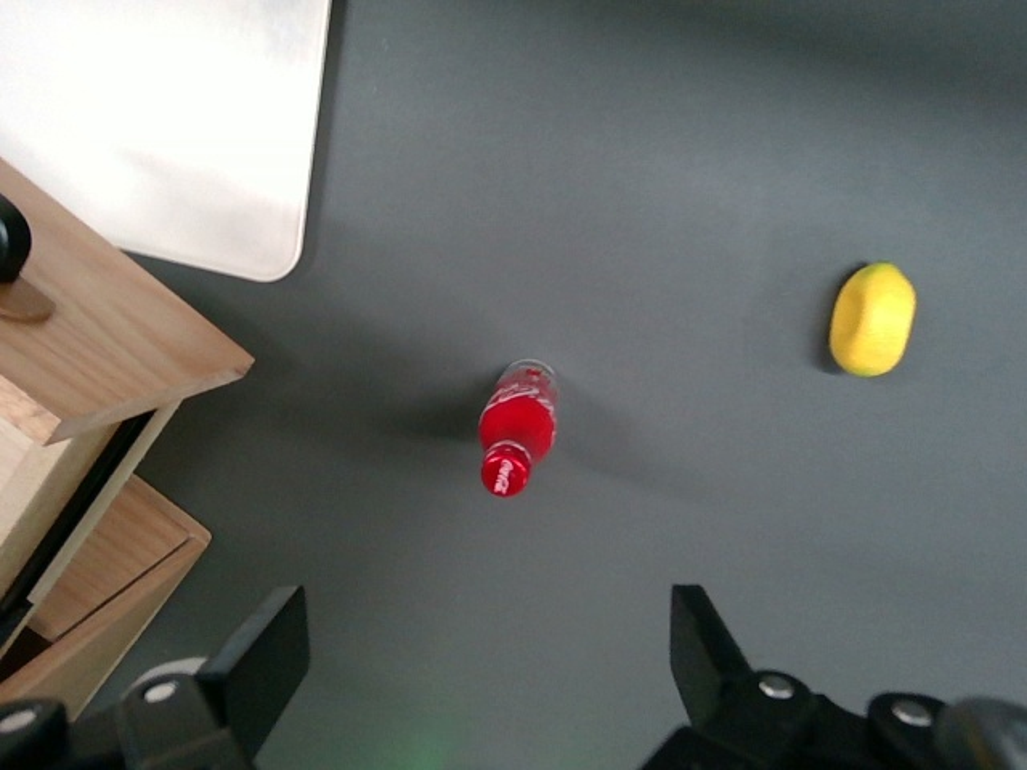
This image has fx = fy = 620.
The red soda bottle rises 190 mm from the table.
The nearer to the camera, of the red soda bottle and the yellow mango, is the red soda bottle.
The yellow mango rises 51 mm from the table.
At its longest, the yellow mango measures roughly 84 mm.
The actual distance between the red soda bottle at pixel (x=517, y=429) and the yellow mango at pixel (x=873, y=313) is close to 277 mm.
